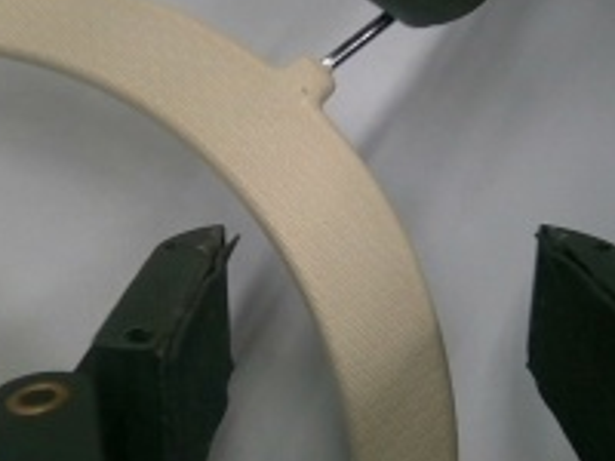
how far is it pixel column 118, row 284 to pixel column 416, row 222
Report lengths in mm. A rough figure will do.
The straight-line distance between pixel column 118, row 284 and pixel column 416, row 222 is 59 mm.
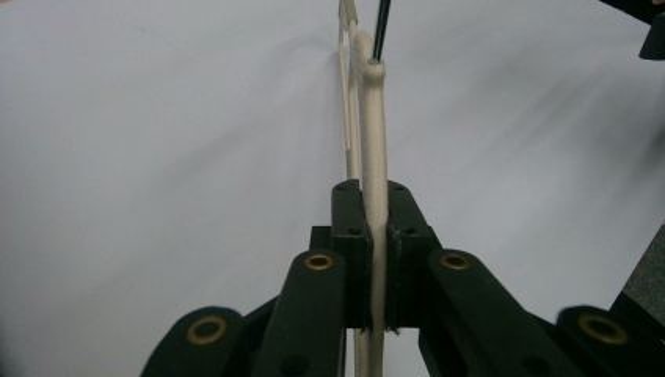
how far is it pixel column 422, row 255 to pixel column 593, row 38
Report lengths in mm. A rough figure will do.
The straight-line distance between pixel column 422, row 255 and pixel column 593, row 38 is 412 mm.
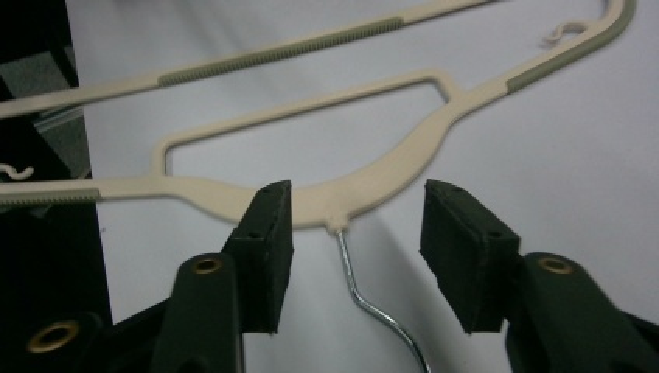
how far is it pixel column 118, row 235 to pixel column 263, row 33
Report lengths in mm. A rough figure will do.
The straight-line distance between pixel column 118, row 235 and pixel column 263, row 33 is 146 mm.
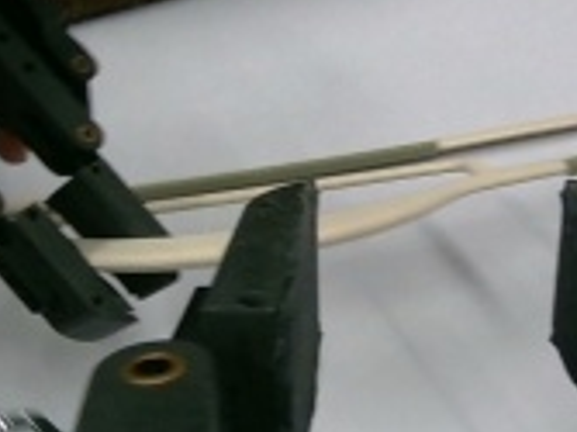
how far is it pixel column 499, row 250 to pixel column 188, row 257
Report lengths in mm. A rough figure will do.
The straight-line distance between pixel column 499, row 250 and pixel column 188, row 257 is 117 mm.
